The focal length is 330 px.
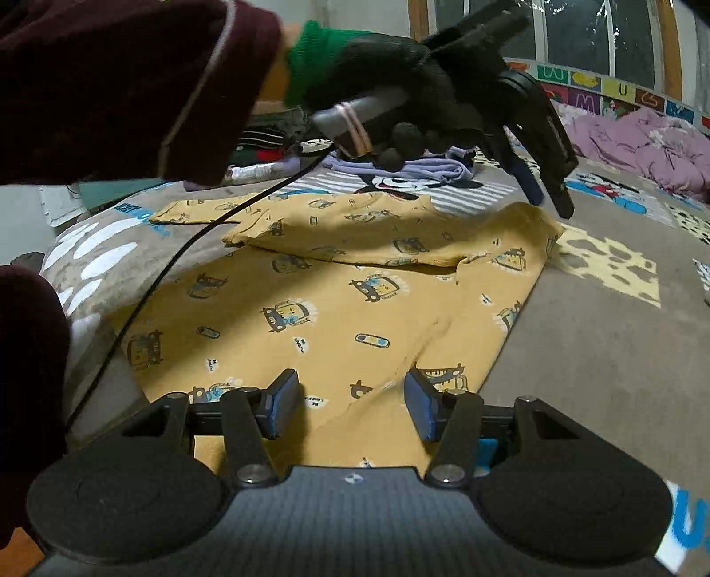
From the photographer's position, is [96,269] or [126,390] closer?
[126,390]

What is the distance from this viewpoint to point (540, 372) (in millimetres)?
154

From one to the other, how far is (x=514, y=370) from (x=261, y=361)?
0.14 m

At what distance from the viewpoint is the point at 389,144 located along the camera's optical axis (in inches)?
8.00

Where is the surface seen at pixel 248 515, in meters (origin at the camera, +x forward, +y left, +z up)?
(0.045, 0.017, -0.036)

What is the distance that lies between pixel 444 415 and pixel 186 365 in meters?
0.14

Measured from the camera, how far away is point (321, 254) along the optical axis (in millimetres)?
262

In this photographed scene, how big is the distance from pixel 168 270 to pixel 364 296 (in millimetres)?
182

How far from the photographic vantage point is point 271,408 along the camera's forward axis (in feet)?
0.32

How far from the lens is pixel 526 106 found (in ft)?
0.55

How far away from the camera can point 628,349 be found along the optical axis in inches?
6.21

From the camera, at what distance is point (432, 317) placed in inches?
7.63

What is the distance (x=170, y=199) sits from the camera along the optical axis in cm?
49.4

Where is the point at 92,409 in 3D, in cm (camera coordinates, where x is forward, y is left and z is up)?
(14.5, 15.4, -6.5)

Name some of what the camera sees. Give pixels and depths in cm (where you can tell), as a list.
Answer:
- lilac garment [422,166]
- Mickey Mouse blanket [612,355]: 15.5 cm
- black cable [172,261]
- purple duvet [639,146]

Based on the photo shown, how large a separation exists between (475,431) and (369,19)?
92.07 inches

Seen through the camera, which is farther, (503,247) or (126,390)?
(503,247)

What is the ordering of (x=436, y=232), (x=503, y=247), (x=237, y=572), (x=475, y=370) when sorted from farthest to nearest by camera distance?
(x=436, y=232)
(x=503, y=247)
(x=475, y=370)
(x=237, y=572)
